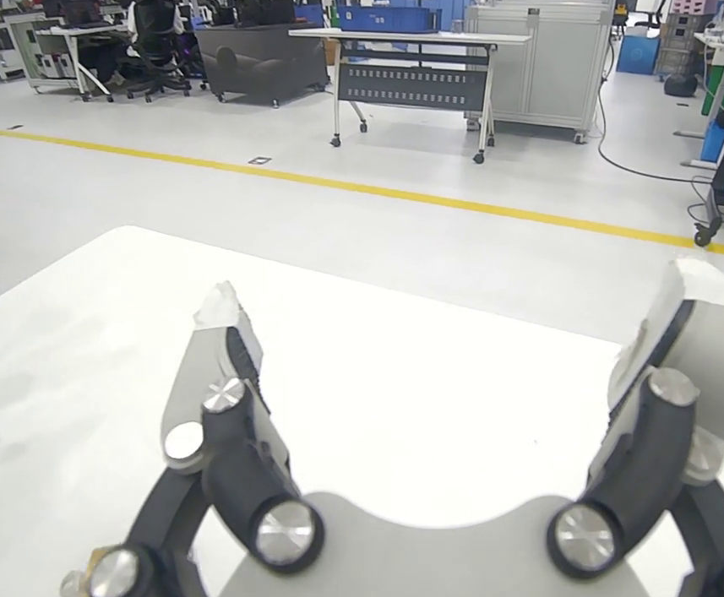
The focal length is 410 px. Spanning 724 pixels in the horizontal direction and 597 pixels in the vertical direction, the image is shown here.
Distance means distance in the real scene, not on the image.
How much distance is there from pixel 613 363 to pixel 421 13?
2615mm

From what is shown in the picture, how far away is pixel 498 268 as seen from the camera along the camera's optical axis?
5.201 ft

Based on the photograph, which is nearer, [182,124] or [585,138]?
[585,138]

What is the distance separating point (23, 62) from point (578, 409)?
677.4 centimetres

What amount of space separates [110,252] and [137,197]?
6.948ft

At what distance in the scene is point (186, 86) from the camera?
463.3 cm

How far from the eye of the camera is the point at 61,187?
108.37 inches

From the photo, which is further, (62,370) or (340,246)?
(340,246)

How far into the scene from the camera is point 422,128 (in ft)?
9.979

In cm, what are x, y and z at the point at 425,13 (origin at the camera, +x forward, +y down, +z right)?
(228.1, -173.9, 38.6)

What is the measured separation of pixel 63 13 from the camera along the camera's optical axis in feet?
13.859

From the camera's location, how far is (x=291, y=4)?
3653 millimetres

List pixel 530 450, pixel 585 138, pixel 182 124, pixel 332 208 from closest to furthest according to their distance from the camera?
pixel 530 450 → pixel 332 208 → pixel 585 138 → pixel 182 124

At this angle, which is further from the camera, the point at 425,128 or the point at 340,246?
the point at 425,128

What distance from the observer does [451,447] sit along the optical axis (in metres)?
0.366

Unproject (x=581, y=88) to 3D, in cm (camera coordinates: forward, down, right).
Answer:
(241.2, -140.9, 148.0)

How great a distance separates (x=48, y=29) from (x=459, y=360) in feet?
19.963

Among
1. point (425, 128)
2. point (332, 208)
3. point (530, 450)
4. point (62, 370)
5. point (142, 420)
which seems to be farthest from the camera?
point (425, 128)

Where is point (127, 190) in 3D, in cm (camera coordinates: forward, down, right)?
(261.7, -66.2, -142.1)

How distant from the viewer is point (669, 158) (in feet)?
7.269

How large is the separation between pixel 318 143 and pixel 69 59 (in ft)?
12.495

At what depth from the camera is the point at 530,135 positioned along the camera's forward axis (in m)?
2.735

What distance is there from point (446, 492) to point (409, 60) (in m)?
2.703
